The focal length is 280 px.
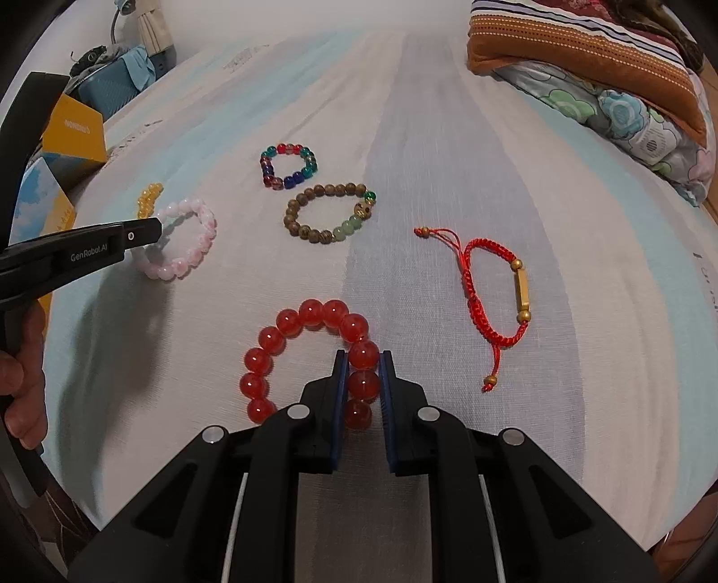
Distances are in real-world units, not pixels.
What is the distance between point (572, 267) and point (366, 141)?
0.724 ft

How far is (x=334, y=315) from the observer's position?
138 mm

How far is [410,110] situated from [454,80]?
0.952 feet

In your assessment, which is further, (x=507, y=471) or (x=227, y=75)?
(x=227, y=75)

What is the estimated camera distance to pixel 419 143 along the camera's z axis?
249 millimetres

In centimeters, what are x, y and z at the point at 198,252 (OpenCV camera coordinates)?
(-11.6, -2.8, 16.5)

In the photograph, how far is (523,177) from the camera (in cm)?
22.5

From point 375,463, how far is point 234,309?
11.2 centimetres

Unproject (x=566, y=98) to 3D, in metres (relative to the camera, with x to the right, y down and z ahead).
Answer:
(0.481, -0.468, 0.405)

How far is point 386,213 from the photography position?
187mm

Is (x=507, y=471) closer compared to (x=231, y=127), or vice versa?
(x=507, y=471)

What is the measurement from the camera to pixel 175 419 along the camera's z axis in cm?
11.4

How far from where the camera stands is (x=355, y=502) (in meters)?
0.099

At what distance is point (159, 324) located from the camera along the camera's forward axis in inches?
5.55

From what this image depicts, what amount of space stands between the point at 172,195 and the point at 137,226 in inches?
4.01

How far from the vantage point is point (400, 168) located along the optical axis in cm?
21.8

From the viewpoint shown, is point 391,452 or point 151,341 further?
point 151,341
